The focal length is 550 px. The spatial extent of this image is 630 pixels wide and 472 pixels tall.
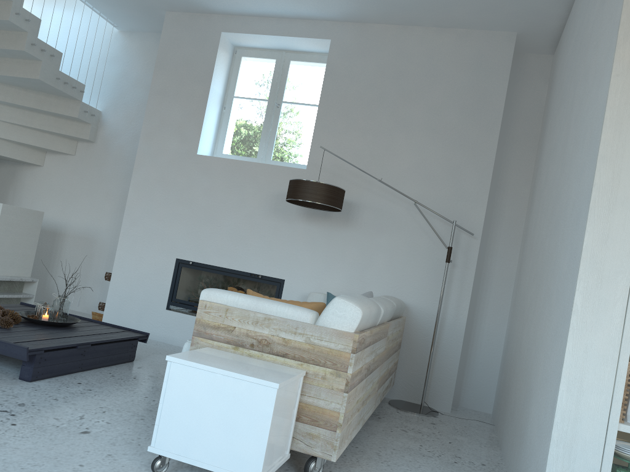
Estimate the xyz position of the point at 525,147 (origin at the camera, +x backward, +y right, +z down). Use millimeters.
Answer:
(-4866, 1879, -849)

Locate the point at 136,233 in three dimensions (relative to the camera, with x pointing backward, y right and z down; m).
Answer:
(-5.36, -1.76, -0.09)

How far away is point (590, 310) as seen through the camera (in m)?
2.13

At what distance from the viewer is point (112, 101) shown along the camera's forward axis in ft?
20.4

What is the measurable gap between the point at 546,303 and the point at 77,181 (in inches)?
208

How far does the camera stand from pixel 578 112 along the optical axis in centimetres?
288

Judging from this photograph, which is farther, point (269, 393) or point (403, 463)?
point (403, 463)

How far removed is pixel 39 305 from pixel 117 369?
2.55 ft

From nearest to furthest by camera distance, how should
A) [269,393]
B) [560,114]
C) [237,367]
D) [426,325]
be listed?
1. [269,393]
2. [237,367]
3. [560,114]
4. [426,325]

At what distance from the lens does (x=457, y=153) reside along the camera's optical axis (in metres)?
4.63

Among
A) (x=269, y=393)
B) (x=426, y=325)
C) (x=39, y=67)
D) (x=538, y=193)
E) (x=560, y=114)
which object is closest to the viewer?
(x=269, y=393)

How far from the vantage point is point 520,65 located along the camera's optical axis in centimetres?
495

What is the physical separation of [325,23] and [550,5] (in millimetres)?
1949

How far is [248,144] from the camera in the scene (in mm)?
5487

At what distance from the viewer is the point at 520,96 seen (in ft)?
16.1

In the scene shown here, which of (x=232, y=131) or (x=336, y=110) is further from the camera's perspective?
(x=232, y=131)

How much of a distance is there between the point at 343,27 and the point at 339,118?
861mm

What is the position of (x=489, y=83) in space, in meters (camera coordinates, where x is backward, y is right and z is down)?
(-4.62, 1.48, -1.35)

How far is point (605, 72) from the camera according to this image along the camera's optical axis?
232 cm

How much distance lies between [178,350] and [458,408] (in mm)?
2529

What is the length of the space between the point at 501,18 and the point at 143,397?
154 inches

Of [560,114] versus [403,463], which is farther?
[560,114]

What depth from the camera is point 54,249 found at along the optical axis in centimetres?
622
